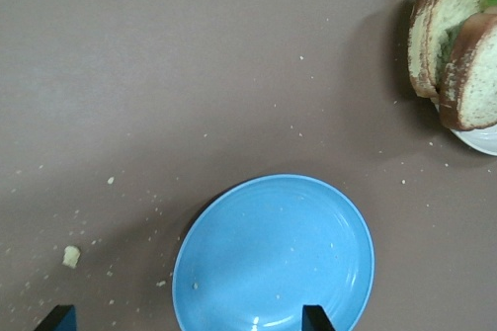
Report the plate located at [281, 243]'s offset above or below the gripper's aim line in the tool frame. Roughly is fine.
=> Down by 3 cm
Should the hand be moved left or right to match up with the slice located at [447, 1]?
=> Right
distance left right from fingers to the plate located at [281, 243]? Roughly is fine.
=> Right by 7 cm
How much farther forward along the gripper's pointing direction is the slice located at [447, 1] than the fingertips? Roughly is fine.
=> 18 cm
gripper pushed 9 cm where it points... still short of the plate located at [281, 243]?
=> Yes
